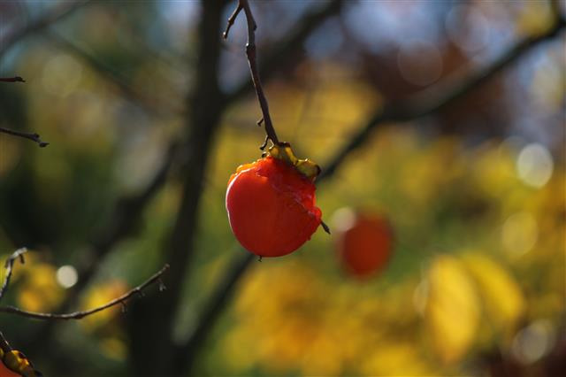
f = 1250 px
Of the persimmon seen at (x=273, y=203) and the yellow leaf seen at (x=451, y=309), the one sitting further away is the yellow leaf.
From the image, the width of the persimmon seen at (x=273, y=203) is estimated at 2.6 inches.
The maximum extent of the yellow leaf seen at (x=451, y=309) is roughly 3.7 inches.
The estimated width of the blurred persimmon in background seen at (x=363, y=241) is 2.2 inches.
Between the yellow leaf seen at (x=451, y=309) and the blurred persimmon in background seen at (x=363, y=241), the distance is 4.4 inches.
The yellow leaf seen at (x=451, y=309) is approximately 1.9 inches in width.
